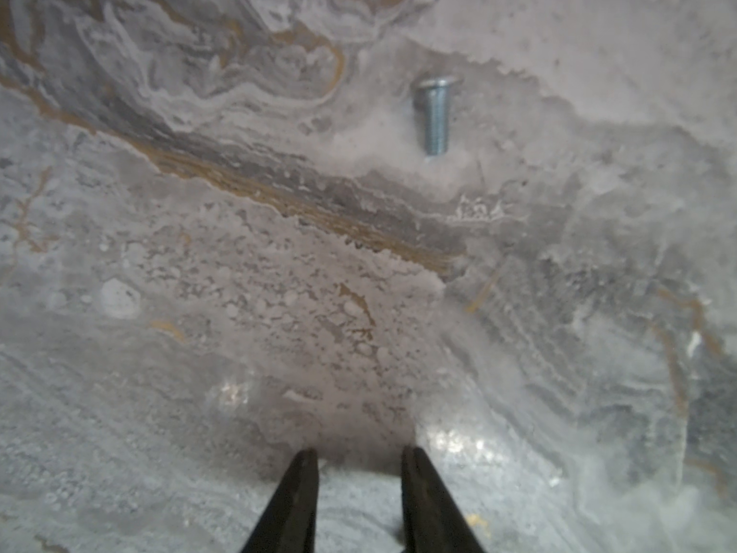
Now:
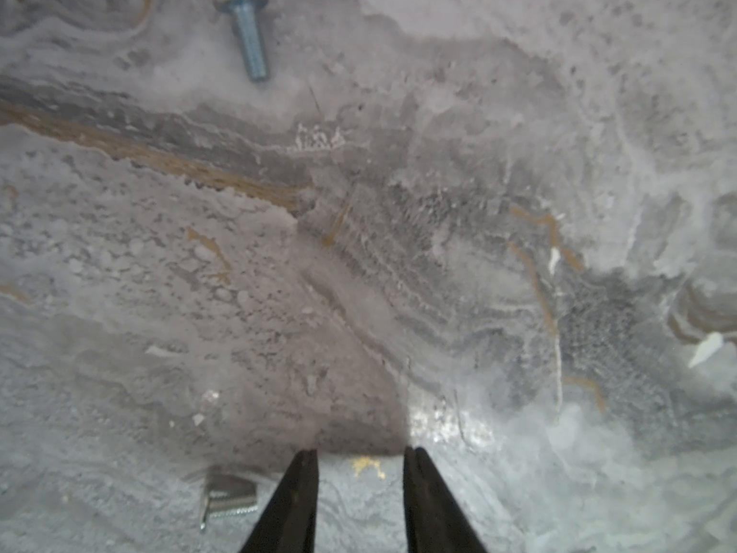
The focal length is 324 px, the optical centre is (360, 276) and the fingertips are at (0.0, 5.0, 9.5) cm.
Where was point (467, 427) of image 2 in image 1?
[580, 497]
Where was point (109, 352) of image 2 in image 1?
[249, 392]
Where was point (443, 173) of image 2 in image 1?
[595, 251]
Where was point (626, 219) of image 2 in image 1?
out of view
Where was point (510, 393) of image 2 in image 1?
[628, 469]
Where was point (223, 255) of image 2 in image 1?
[369, 312]
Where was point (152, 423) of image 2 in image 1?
[278, 462]
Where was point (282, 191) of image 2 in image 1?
[435, 257]
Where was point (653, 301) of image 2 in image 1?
out of view
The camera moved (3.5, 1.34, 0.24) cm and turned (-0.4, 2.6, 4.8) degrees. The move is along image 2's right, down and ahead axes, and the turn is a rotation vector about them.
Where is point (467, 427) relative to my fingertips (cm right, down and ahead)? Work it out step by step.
Match in image 1: (580, 497)
Lens distortion: small
With the camera's turn undone = (580, 497) rotated by (0.4, -2.6, -4.8) degrees = (575, 469)
Disparity in x = 575 - 467 = 108 px
Pixels from centre = 575 - 360 = 215 px
Depth = (focal length * move right - pixels from centre * move ahead) / disparity = (324 * 3.5 - 215 * 0.24) / 108 = (1134 - 51.6) / 108 = 1082.4 / 108 = 10.0 cm
Right of the camera: about 3.3 cm
Down from the camera: about 4.3 cm
From the fingertips = (right, down, depth) - fingertips = (3.3, 4.3, 10.0) - (0.0, 5.0, 9.5) = (3.3, -0.7, 0.5) cm
Between the fingers? maybe
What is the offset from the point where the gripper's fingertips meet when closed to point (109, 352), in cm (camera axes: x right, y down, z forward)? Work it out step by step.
Match in image 1: (249, 392)
Lens distortion: small
With the camera's turn undone = (249, 392) rotated by (0.4, -2.6, -4.8) degrees = (243, 401)
Disparity in x = 243 - 109 = 134 px
Pixels from centre = 243 - 360 = -117 px
Depth = (focal length * move right - pixels from centre * move ahead) / disparity = (324 * 3.5 - (-117) * 0.24) / 134 = (1134 - (-28.08)) / 134 = 1162.08 / 134 = 8.7 cm
Right of the camera = (x - centre x) * depth / focal length = (109 - 360) * 8.7 / 324 = -6.7 cm
Down from the camera = (y - centre y) * depth / focal length = (352 - 276) * 8.7 / 324 = 2.0 cm
From the fingertips = (right, down, depth) - fingertips = (-6.7, 2.0, 8.7) - (0.0, 5.0, 9.5) = (-6.7, -3.0, -0.8) cm
Between the fingers? no
